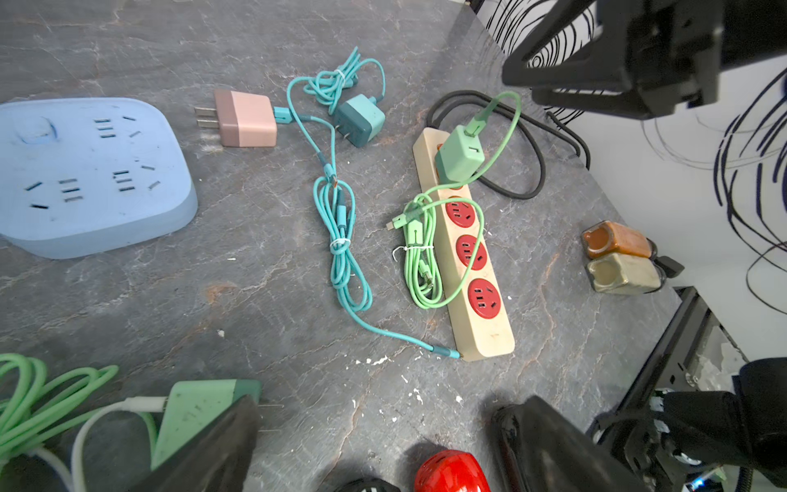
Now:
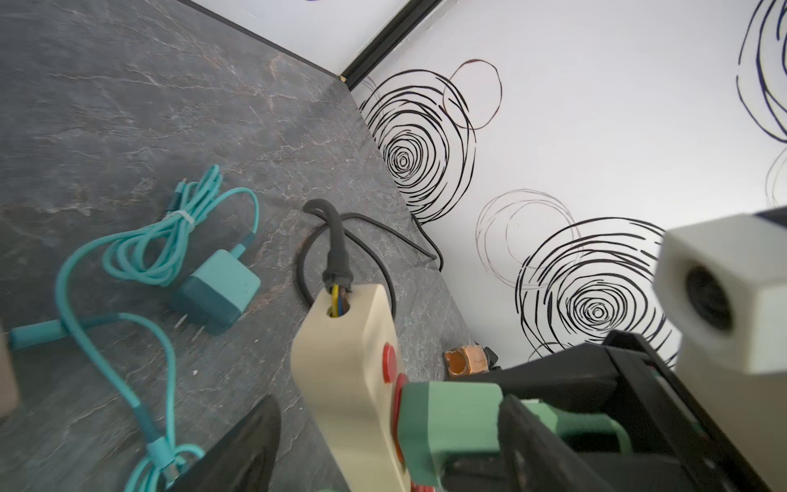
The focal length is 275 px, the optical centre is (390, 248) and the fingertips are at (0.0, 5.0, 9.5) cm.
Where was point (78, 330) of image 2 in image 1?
[297, 118]
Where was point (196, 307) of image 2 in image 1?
[348, 120]
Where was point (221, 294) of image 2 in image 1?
[363, 116]
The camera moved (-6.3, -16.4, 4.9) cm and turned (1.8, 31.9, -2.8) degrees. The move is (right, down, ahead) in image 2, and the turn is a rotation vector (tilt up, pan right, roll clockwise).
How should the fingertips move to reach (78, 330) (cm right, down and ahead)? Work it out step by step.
Same point in image 1: (297, 118)
Lens distortion: small
Without the rotation = (297, 118) rotated by (-1.8, -31.9, 2.8) degrees = (72, 59)
Disparity in y = 59 - 330 = -271 px
Pixels from centre = 59 - 248 = -189 px
Depth = (focal length * move down - pixels from centre * move ahead) / disparity = (275 * (-16.4) - (-189) * 4.9) / (-271) = (-4510 - (-926.1)) / (-271) = -3583.9 / (-271) = 13.2 cm
Right of the camera ≈ -15.0 cm
Down from the camera ≈ 3.7 cm
From the fingertips = (right, down, depth) - fingertips = (-15.0, 3.7, 13.2) - (0.0, 5.0, 9.5) = (-15.0, -1.3, 3.7) cm
Is that point where the fingertips would close? no
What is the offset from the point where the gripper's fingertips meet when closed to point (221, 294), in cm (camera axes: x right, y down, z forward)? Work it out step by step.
Same point in image 1: (363, 116)
Lens distortion: small
Without the rotation = (363, 116) rotated by (-1.8, -31.9, 2.8) degrees = (190, 91)
Disparity in y = 91 - 294 = -203 px
Pixels from centre = 91 - 248 = -157 px
Depth = (focal length * move down - pixels from centre * move ahead) / disparity = (275 * (-16.4) - (-157) * 4.9) / (-203) = (-4510 - (-769.3)) / (-203) = -3740.7 / (-203) = 18.4 cm
Right of the camera ≈ -11.4 cm
Down from the camera ≈ 2.9 cm
From the fingertips = (right, down, depth) - fingertips = (-11.4, 2.9, 18.4) - (0.0, 5.0, 9.5) = (-11.4, -2.1, 8.9) cm
Is that point where the fingertips would close? no
